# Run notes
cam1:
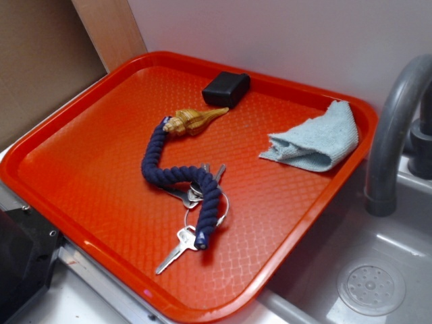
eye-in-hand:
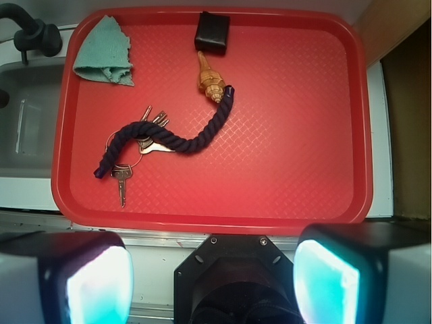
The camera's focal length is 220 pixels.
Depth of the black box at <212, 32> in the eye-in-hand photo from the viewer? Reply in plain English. Its depth is about 29.1 cm.
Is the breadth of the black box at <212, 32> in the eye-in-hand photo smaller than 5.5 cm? Yep.
